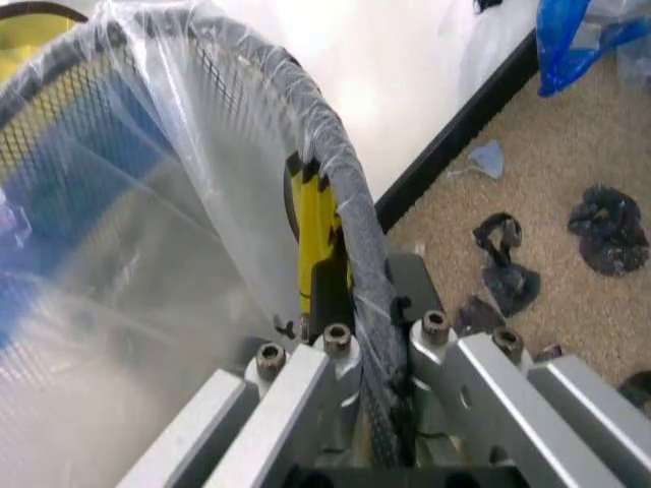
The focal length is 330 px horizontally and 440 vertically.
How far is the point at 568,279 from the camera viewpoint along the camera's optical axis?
14.77 inches

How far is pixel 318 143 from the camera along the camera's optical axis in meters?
0.117

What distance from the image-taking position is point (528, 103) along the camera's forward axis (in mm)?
477

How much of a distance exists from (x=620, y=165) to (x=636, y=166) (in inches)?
0.52

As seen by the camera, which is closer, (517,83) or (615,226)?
(615,226)

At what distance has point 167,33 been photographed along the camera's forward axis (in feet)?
0.496

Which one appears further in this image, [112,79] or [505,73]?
[505,73]

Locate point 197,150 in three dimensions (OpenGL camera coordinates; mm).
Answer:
(-66, 38, -173)

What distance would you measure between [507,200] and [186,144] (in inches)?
16.58

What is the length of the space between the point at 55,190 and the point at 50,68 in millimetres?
52

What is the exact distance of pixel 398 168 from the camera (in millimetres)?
475

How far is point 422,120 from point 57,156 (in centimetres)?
39.1

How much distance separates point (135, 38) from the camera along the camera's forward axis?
0.507 ft

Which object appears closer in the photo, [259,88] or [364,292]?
[364,292]

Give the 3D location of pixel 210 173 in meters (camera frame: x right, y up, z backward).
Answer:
(-0.061, 0.030, -0.178)

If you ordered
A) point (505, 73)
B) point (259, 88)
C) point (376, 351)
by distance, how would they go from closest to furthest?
point (376, 351)
point (259, 88)
point (505, 73)

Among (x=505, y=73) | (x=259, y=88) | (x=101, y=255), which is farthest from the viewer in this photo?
(x=505, y=73)

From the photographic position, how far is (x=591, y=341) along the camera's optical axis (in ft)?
1.126

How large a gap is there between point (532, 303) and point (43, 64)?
459 millimetres

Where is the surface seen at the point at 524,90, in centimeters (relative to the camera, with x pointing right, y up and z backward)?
(29.8, 17.3, -48.6)

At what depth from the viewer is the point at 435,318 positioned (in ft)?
0.296

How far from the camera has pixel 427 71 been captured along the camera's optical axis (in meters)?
0.399

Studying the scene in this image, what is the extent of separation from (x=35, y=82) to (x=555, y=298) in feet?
1.549
